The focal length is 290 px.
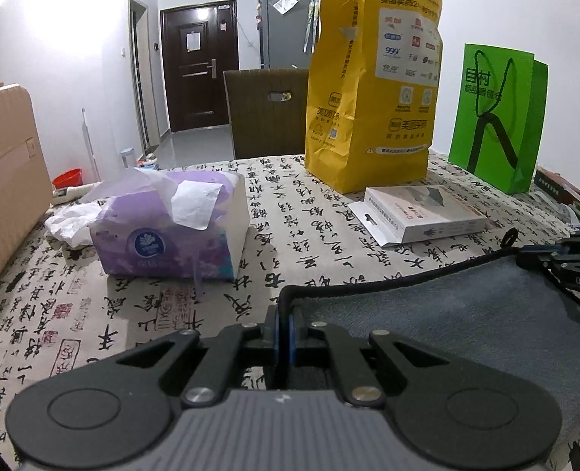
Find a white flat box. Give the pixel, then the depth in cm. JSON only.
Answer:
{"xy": [423, 217], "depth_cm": 28.4}

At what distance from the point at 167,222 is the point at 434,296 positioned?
216mm

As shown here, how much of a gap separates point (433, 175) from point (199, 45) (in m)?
4.41

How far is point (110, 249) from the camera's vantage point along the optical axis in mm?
218

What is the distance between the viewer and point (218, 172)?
0.872ft

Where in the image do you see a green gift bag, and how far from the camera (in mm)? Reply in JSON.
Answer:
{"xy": [499, 118], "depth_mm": 386}

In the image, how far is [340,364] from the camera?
0.07m

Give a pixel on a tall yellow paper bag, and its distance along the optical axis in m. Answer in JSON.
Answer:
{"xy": [374, 91], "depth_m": 0.300}

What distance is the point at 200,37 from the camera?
11.145 feet

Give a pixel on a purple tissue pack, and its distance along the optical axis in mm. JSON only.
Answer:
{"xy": [172, 232], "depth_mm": 206}

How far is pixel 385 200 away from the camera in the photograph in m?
0.32

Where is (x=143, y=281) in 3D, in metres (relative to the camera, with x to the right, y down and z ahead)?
(-0.134, 0.042, 0.235)

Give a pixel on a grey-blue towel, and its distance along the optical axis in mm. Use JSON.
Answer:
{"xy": [457, 312], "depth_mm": 184}

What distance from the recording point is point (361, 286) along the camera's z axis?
20.8cm

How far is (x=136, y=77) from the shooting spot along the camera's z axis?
266.4 cm

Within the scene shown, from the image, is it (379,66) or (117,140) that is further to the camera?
(117,140)

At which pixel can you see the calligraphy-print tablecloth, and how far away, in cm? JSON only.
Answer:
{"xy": [133, 312], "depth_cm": 20.4}

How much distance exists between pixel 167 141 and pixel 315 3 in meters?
2.76

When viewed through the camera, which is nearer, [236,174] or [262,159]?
[236,174]

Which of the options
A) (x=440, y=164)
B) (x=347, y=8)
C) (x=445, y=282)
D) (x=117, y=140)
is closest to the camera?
(x=445, y=282)

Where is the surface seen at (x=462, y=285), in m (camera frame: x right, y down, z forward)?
(0.150, 0.042, 0.212)

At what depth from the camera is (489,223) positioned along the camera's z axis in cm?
32.1

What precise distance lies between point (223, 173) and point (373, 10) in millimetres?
265
